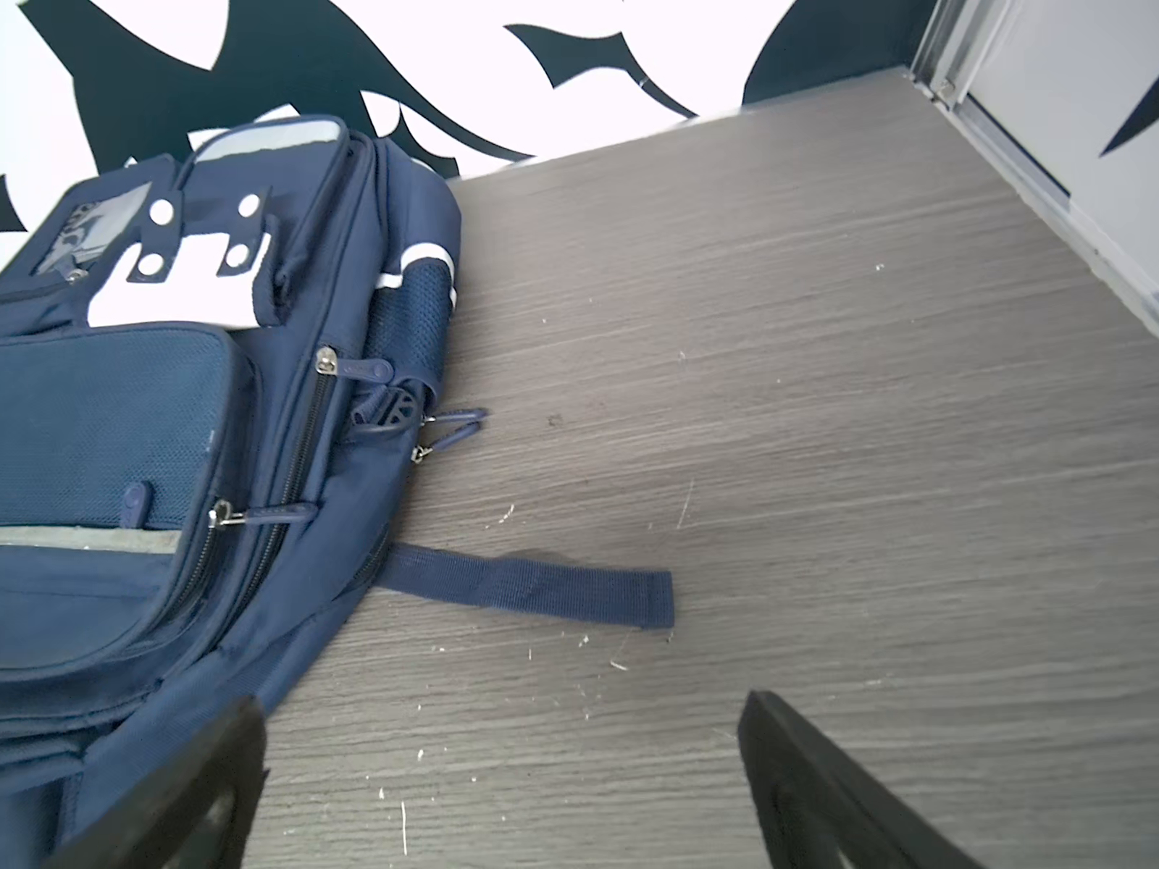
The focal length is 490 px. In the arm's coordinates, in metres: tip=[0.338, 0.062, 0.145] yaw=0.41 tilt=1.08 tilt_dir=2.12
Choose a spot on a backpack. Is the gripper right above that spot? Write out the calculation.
Backpack: pixel (69, 450)
Spot straight below the gripper: (600, 758)
Offset right in the image ≈ -0.242 m
Offset up in the image ≈ 0.117 m
Image right, in the arm's axes = (cos(yaw), sin(yaw)) = (cos(0.41), sin(0.41)) = (0.917, 0.399)
Image up, in the arm's axes = (-sin(yaw), cos(yaw)) = (-0.399, 0.917)
Move = offset right · image right + offset up · image up = -0.242 · (0.917, 0.399) + 0.117 · (-0.399, 0.917) = (-0.269, 0.011) m
Target = tip + move = (0.338, 0.062) + (-0.269, 0.011) = (0.069, 0.073) m
Length of the move = √((-0.269)² + 0.011²) = 0.269 m
Lined up (within 0.02 m)? 0.269 ≥ 0.02, so no
